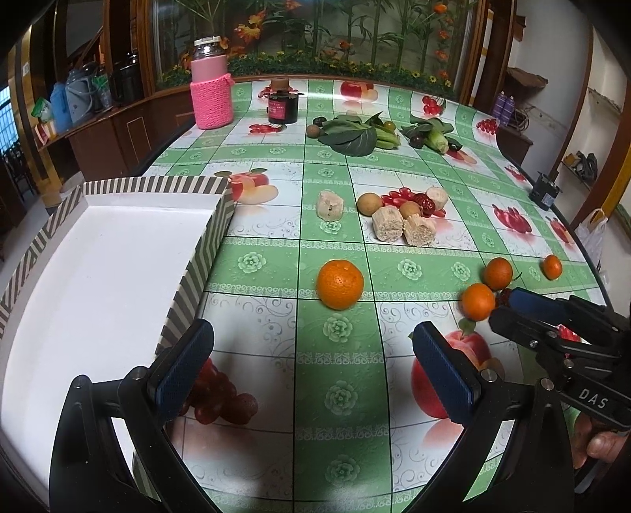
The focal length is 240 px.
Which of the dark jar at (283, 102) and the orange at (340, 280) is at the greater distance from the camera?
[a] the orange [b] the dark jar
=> [b] the dark jar
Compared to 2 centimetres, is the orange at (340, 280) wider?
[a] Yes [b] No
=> [a] Yes
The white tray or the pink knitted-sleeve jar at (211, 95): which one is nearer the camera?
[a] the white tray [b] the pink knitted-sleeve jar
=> [a] the white tray
